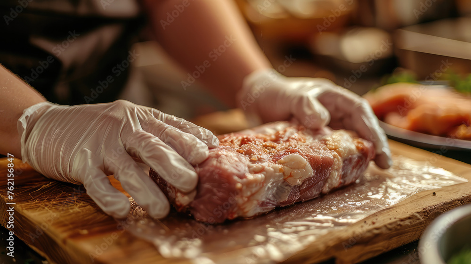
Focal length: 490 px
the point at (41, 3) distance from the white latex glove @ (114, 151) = 0.27 m
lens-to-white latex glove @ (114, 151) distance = 0.49 m
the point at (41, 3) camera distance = 0.64 m
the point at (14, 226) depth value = 0.52 m
